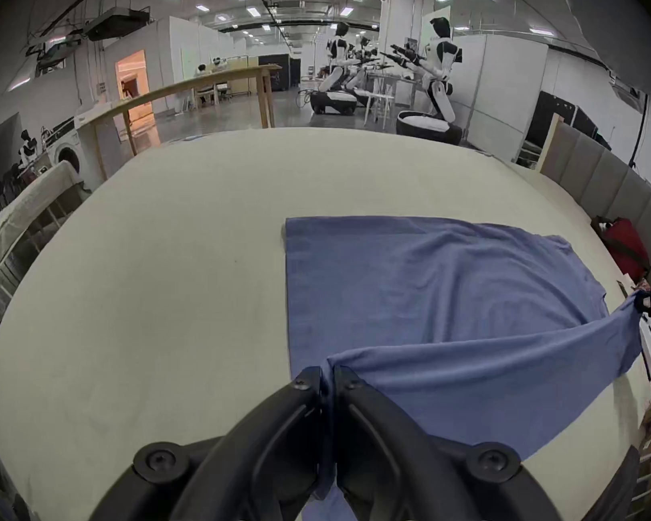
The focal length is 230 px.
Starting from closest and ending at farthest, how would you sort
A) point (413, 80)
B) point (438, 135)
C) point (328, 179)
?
point (328, 179), point (438, 135), point (413, 80)

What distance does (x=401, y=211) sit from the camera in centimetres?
37.0

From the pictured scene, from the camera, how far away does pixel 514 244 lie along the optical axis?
329mm

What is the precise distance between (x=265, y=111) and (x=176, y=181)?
4.000ft

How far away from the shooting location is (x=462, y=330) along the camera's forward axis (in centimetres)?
21.0

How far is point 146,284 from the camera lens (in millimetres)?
238

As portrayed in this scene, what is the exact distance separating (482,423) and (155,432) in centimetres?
28.1

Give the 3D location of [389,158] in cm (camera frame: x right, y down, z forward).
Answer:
(17.2, -27.9, 56.8)

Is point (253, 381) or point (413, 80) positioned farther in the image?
point (413, 80)

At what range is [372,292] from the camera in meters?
0.244

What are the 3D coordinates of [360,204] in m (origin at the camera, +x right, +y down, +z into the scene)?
(0.059, -0.095, 0.377)

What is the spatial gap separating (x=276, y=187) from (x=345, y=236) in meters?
0.192

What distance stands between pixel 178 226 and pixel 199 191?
12.1 cm

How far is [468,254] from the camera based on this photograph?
29.9 centimetres

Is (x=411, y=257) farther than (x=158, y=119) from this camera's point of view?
No

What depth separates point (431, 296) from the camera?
0.242 meters

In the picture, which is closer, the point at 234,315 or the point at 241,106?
the point at 234,315

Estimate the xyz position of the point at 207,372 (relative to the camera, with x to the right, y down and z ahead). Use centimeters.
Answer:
(-10.8, 10.1, 17.3)

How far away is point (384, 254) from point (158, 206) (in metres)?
0.437

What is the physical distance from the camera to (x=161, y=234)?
0.311 meters

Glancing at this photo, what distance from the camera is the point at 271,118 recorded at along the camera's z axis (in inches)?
72.55

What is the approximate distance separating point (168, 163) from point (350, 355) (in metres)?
0.743

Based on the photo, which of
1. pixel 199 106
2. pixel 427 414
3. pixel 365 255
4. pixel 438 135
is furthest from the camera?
pixel 199 106
